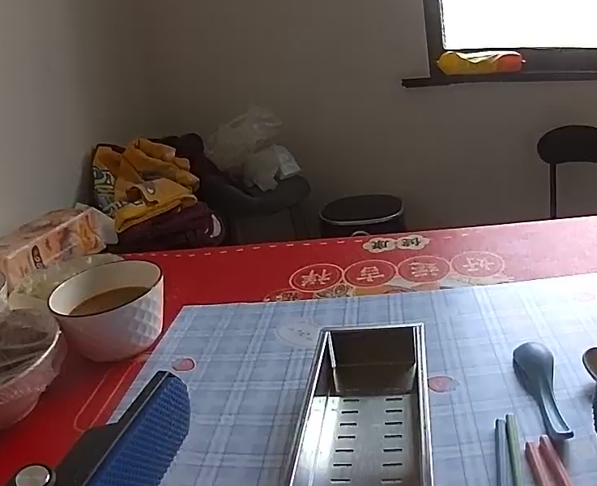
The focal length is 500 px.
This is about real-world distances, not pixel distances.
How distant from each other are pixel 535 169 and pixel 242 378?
1233 mm

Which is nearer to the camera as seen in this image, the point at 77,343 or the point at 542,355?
the point at 542,355

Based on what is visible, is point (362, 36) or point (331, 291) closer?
point (331, 291)

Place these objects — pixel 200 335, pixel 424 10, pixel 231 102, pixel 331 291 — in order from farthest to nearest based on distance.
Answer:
pixel 231 102, pixel 424 10, pixel 331 291, pixel 200 335

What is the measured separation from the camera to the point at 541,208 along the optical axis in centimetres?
141.0

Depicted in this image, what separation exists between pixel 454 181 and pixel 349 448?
1196mm

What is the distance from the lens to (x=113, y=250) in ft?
3.071

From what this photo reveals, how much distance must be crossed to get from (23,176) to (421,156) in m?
1.068

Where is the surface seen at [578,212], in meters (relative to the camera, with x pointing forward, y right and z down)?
(1.359, 0.855, -0.090)

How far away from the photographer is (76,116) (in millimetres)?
1076

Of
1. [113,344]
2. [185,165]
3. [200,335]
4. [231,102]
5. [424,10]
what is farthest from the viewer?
[231,102]

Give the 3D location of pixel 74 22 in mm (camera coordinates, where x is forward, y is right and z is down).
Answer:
(1040, -563, -516)

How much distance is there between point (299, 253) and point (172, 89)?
36.85 inches

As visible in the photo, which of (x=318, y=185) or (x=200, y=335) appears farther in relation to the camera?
(x=318, y=185)

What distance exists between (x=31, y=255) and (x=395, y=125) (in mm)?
1047

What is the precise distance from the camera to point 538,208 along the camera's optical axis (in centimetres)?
141.3

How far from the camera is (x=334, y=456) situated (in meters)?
0.361

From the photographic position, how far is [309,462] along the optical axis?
0.343 meters

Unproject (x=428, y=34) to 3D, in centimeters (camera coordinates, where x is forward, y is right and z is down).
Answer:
(132.4, 36.2, -60.6)

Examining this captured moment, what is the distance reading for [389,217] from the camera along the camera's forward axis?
1.294 meters

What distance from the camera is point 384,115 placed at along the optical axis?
55.17 inches

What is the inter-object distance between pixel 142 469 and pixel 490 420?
1.116ft

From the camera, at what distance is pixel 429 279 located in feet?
2.030
